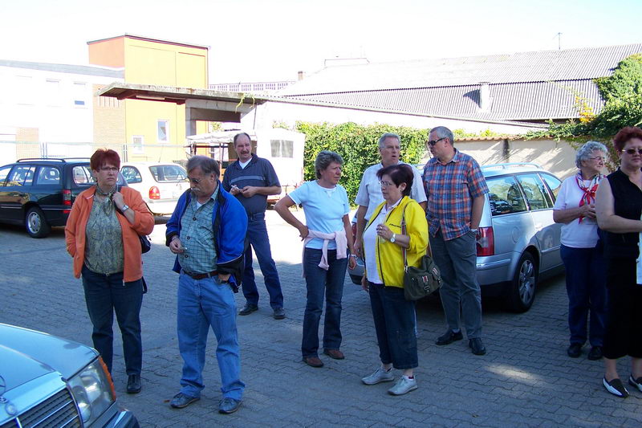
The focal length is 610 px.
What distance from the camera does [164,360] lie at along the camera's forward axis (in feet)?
18.4

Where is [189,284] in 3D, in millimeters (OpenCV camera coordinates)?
(-969, 521, 4477)

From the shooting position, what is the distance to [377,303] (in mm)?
4812

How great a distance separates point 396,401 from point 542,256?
11.8 feet

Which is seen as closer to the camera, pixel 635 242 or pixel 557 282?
pixel 635 242

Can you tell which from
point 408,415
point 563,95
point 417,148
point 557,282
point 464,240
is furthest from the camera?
point 563,95

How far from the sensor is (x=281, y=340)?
6.16 m

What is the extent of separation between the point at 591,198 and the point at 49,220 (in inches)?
460

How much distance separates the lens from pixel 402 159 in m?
19.5

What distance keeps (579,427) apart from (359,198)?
111 inches

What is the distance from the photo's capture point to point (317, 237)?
5.38m

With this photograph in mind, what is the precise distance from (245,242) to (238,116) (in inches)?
774

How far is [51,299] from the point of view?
26.2ft

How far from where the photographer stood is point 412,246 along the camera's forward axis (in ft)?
14.6

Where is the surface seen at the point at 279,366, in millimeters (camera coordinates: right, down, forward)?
(-369, 1360, 5410)

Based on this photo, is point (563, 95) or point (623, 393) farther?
point (563, 95)

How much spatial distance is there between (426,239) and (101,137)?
43.7 m

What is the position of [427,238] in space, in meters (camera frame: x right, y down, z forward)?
(0.79, 0.18, 4.52)

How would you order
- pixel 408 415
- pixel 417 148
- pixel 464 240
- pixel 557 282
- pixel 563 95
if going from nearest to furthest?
pixel 408 415 → pixel 464 240 → pixel 557 282 → pixel 417 148 → pixel 563 95

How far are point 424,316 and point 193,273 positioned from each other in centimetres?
339

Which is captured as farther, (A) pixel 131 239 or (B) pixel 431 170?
(B) pixel 431 170

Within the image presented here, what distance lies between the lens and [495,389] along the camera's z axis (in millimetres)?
4785

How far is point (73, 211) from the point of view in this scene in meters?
4.71
